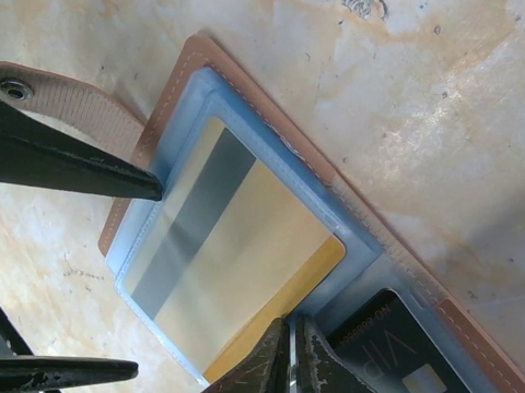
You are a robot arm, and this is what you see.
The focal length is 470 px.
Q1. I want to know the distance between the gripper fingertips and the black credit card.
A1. 3.1 centimetres.

